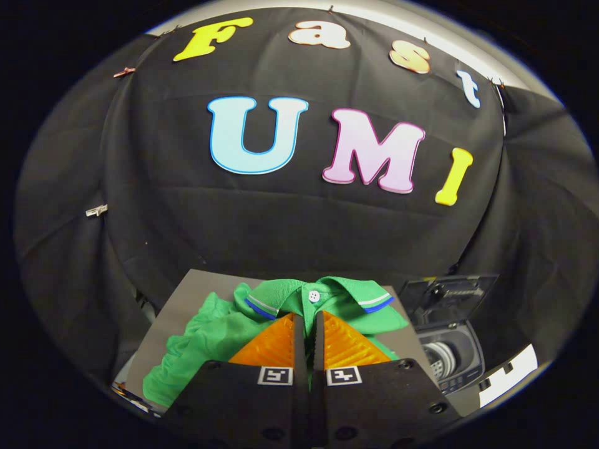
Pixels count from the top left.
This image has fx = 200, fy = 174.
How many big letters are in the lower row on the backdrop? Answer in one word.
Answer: Three
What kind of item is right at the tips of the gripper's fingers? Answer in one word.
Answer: Shirt
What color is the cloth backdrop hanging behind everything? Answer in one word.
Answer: Black
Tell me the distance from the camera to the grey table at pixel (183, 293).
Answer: Approx. 266 mm
